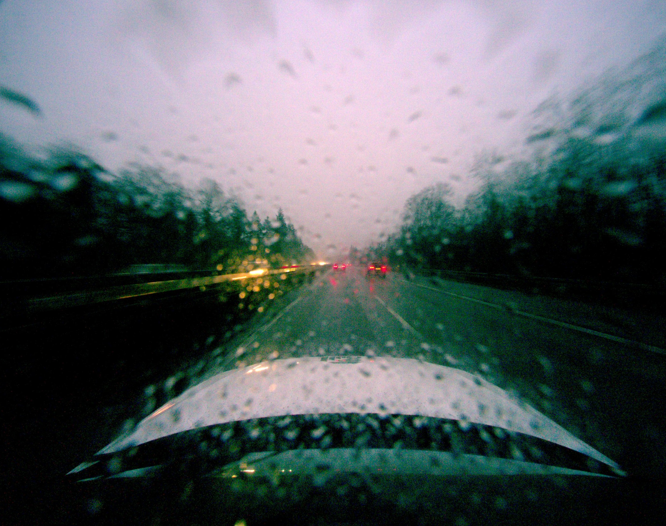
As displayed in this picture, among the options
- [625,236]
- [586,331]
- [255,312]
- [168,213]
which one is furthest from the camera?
[168,213]

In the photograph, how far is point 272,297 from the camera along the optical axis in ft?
36.0

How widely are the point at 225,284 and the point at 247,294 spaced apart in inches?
64.5

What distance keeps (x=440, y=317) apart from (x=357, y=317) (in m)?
2.26

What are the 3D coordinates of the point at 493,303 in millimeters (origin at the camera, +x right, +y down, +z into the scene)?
(5656, 1510, 9010)

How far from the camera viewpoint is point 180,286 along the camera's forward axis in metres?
6.49

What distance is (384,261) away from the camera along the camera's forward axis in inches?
960

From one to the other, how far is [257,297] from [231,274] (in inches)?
50.4

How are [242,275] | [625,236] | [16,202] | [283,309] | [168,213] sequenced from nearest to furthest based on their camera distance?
1. [283,309]
2. [242,275]
3. [625,236]
4. [16,202]
5. [168,213]

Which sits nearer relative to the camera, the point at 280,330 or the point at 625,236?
the point at 280,330

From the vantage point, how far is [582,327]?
569cm

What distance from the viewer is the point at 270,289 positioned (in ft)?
37.4

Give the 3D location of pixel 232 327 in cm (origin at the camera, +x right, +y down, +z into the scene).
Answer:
(-259, 161, 617)

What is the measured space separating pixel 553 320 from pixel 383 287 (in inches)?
715

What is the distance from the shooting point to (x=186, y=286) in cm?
665

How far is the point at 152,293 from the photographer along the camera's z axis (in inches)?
233

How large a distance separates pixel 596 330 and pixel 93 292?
9517mm

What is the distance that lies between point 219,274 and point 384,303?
5.79 m

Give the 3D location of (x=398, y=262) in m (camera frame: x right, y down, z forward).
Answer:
(10.29, 0.15, 42.44)

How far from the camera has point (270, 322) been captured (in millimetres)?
6476

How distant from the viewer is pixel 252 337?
521 centimetres

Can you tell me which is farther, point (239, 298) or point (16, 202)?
point (16, 202)

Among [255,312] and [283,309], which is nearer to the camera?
[255,312]
